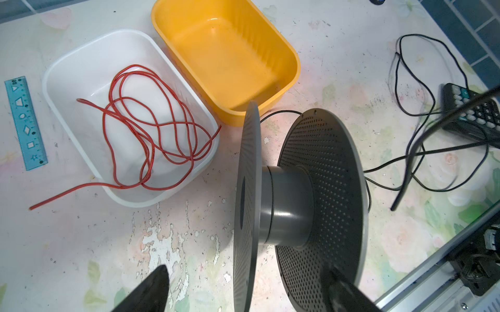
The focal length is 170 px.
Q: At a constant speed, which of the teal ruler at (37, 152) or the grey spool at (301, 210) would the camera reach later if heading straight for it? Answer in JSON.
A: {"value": "the teal ruler"}
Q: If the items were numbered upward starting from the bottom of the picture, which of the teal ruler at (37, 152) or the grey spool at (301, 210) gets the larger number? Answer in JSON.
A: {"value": "the teal ruler"}
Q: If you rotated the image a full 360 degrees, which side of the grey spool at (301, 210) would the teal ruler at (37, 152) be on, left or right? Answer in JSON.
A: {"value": "left"}
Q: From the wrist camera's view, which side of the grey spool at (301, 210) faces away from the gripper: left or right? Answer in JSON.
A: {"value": "right"}
